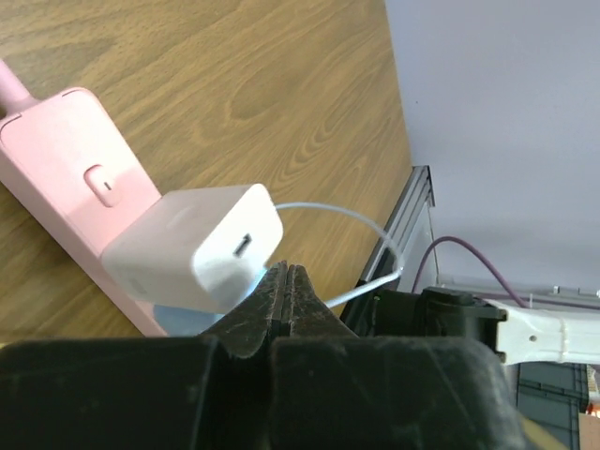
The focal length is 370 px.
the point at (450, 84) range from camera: 55.9 cm
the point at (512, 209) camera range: 65.2 cm
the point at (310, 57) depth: 34.3 cm
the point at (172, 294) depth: 14.5 cm
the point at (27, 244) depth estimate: 15.7 cm
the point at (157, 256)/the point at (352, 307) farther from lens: the point at (352, 307)
